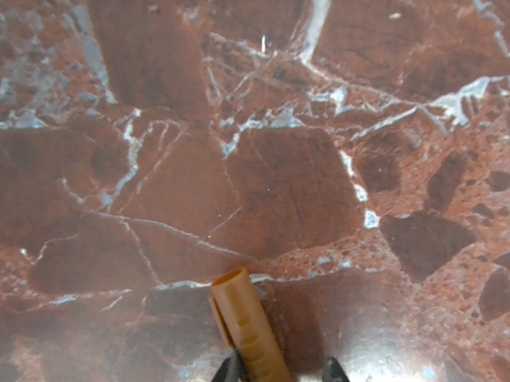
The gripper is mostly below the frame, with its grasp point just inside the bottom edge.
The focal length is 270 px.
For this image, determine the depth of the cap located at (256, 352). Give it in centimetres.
9.1 cm
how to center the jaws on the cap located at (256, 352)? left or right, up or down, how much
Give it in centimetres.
0.7 cm left; 1.0 cm up
